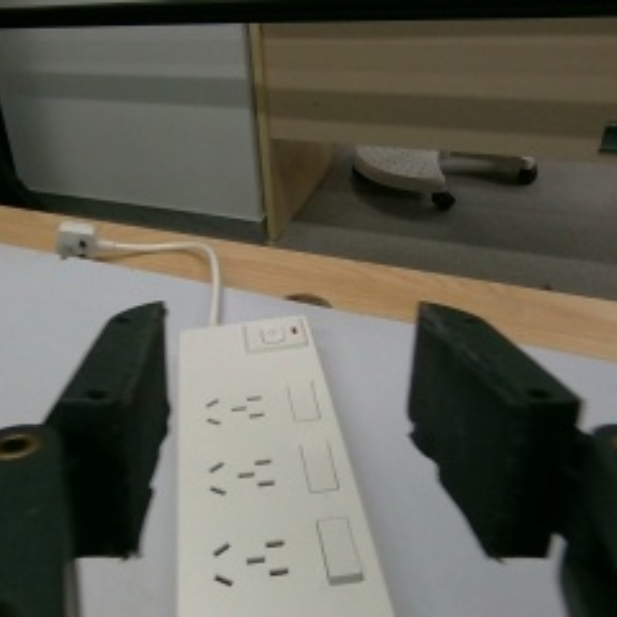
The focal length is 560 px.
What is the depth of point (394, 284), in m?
0.460
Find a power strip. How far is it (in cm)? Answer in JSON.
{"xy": [271, 474], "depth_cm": 27.0}
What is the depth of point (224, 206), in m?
1.665
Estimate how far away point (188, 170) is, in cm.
164.1
